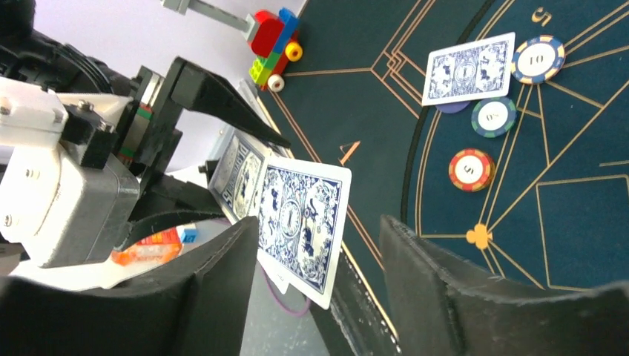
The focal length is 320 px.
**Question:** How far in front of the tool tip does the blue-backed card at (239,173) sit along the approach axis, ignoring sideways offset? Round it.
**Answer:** 3in

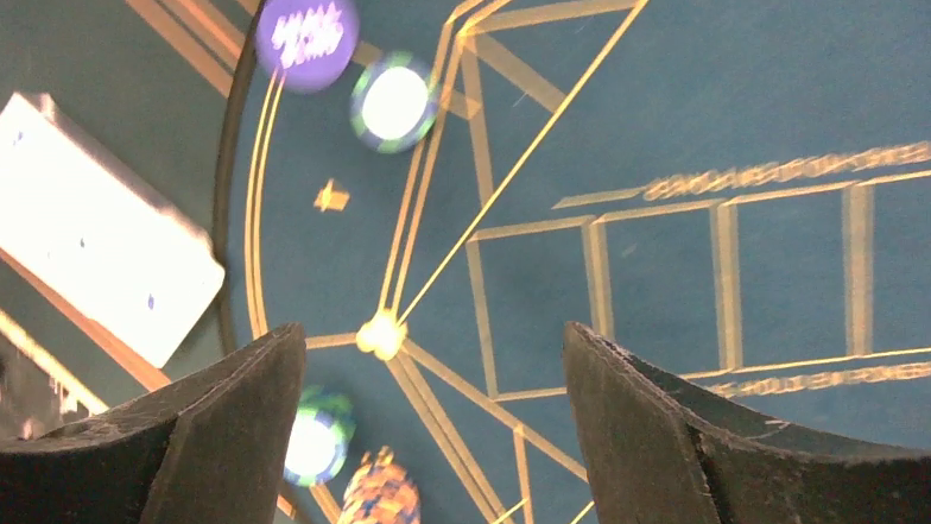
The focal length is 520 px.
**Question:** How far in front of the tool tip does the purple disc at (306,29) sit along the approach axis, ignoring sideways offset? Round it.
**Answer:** 7in

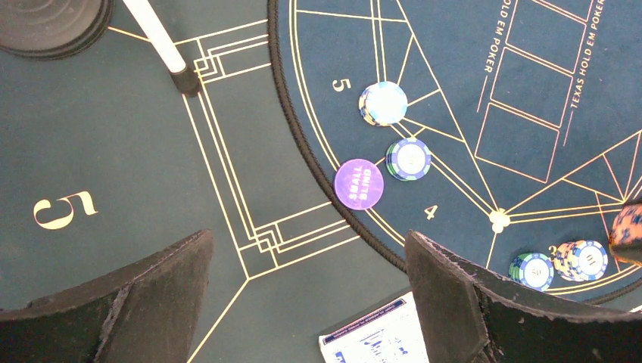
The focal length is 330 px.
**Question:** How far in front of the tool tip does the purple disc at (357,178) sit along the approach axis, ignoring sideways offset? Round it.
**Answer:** 5in

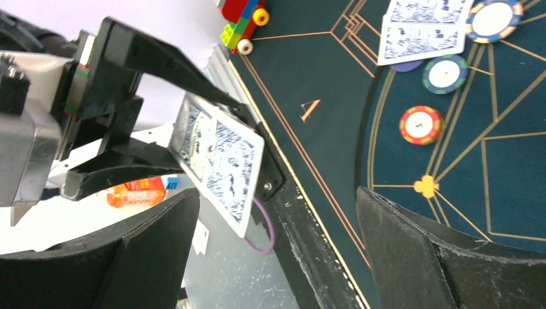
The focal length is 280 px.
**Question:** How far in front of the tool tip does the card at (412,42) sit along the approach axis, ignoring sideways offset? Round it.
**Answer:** 9in

